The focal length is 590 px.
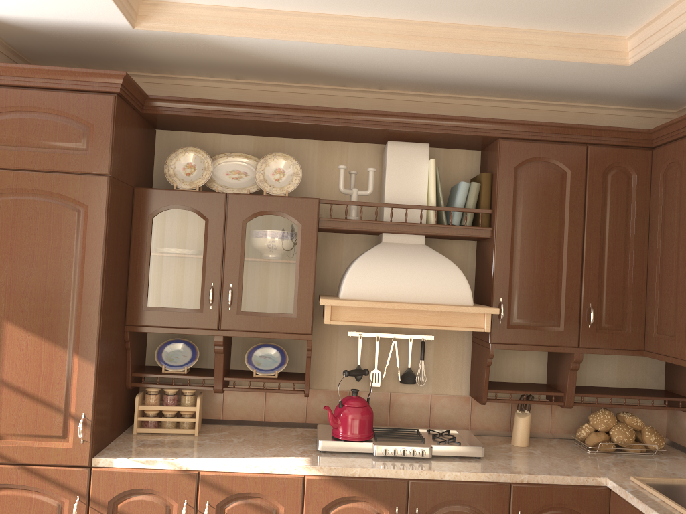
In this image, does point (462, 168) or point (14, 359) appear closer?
point (14, 359)

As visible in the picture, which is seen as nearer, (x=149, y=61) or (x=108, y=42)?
(x=108, y=42)

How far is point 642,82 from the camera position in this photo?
261cm

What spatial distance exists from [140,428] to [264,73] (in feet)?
5.58

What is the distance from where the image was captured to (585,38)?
239 cm

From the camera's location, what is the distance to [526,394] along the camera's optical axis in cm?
284

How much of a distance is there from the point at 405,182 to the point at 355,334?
771 mm

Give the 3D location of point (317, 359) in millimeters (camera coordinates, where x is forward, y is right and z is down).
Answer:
(2902, -126, 499)

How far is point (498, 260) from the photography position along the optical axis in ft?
8.71

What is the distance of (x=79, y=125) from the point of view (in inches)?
90.0

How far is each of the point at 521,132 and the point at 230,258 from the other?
141 cm

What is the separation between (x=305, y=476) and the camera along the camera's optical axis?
2302 mm

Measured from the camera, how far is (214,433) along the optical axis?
8.82 ft

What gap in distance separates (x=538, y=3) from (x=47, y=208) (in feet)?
6.49

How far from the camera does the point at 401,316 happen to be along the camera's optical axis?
2512 millimetres

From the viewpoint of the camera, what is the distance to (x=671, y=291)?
2.51 metres

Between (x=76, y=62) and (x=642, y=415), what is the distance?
322 cm

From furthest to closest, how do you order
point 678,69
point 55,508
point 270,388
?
point 270,388, point 678,69, point 55,508

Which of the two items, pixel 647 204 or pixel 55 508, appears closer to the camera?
pixel 55 508

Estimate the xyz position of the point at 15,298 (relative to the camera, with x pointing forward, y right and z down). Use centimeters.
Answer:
(225, -124, 16)

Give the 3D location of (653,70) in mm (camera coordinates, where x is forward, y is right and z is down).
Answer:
(2461, 1287, -773)

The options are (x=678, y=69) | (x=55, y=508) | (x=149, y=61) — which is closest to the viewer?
(x=55, y=508)

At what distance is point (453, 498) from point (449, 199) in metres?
1.35
